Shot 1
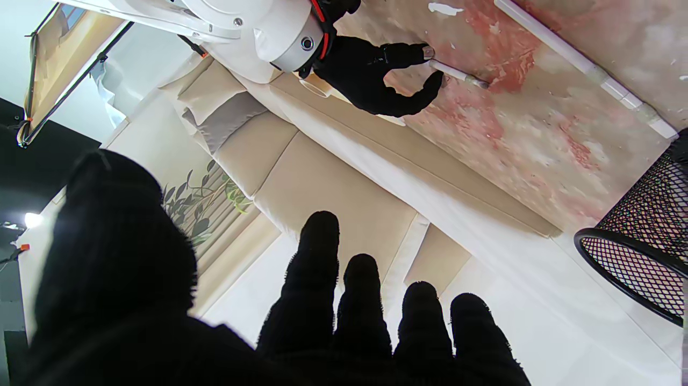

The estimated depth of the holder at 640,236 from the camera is 6.4 inches.
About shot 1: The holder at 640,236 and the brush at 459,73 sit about 9.3 inches from each other.
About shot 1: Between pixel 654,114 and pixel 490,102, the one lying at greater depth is pixel 490,102.
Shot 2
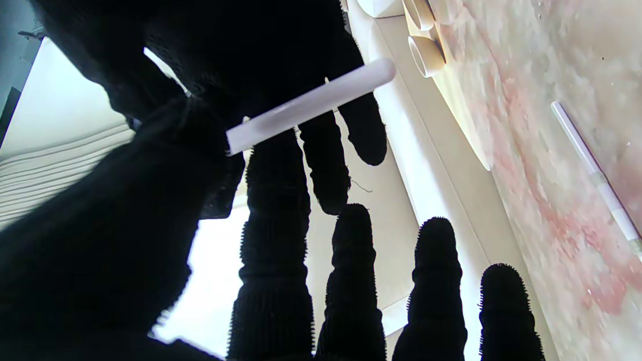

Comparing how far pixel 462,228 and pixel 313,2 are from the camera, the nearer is pixel 313,2.
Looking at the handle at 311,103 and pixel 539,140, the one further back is pixel 539,140.
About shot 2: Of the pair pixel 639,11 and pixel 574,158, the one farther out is pixel 574,158.
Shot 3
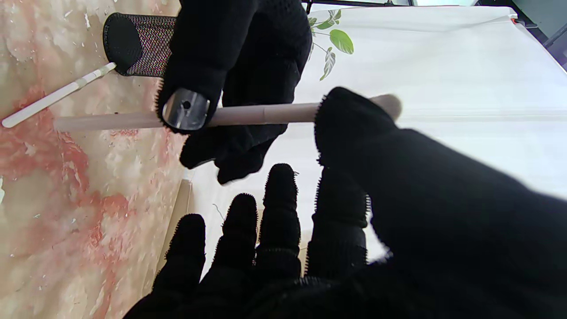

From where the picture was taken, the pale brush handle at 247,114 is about 5.2 inches away.
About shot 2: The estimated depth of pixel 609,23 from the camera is 7.9 inches.
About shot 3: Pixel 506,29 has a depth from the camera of 37.4 inches.
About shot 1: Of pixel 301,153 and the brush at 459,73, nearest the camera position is the brush at 459,73.
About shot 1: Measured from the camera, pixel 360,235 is 23.5 inches away.
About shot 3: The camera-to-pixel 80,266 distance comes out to 12.0 inches.
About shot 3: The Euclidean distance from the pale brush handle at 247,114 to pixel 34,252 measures 11.1 inches.
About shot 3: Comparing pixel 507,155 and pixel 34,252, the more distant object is pixel 507,155.
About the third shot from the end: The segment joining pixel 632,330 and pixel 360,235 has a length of 17.2 inches.
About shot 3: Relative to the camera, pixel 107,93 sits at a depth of 12.7 inches.
